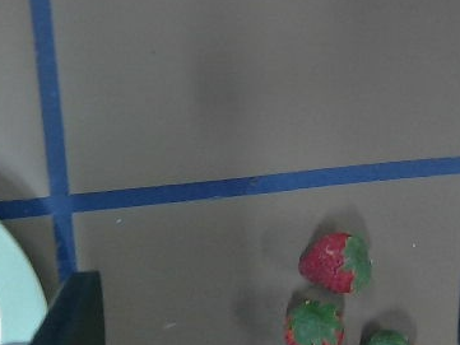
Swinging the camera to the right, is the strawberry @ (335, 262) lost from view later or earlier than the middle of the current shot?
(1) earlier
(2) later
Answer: (2)
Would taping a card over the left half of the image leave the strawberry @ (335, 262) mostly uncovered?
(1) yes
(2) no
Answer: (1)
